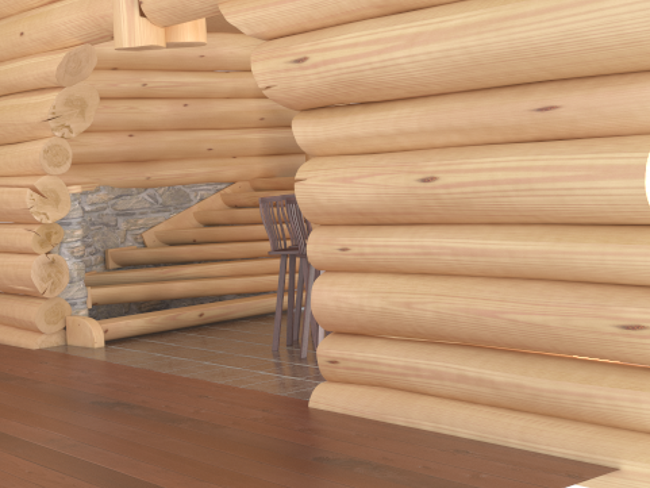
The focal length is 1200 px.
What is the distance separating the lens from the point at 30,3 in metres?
11.4

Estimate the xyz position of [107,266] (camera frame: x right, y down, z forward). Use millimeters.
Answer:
(-2343, 239, 13285)

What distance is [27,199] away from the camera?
11454mm

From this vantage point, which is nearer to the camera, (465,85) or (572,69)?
(572,69)

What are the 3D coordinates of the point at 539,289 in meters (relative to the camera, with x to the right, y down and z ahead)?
(1.15, 0.25, 6.36)

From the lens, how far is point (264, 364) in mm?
9777

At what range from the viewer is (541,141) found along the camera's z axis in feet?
21.2

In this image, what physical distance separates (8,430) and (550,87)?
4.12 metres

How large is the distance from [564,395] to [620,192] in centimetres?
115

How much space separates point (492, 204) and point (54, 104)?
5.89 meters

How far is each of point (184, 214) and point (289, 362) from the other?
4.59 meters

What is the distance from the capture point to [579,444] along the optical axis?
6086mm

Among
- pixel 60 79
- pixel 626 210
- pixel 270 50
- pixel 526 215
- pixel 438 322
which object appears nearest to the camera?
pixel 626 210

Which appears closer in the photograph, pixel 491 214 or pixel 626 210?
pixel 626 210

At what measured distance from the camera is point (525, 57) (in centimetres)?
620

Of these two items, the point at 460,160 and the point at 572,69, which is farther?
the point at 460,160

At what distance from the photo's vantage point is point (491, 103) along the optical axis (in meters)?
6.60

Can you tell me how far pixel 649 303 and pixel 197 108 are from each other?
8.94 meters

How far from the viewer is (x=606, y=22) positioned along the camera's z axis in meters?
5.70

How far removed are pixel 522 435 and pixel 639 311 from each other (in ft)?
3.50

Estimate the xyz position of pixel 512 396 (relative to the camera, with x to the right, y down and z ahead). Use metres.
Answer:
(1.02, 0.83, 6.53)

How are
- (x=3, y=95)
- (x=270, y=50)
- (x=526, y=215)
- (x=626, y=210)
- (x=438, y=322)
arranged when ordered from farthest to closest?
(x=3, y=95)
(x=270, y=50)
(x=438, y=322)
(x=526, y=215)
(x=626, y=210)

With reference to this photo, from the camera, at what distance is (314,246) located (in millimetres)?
7910
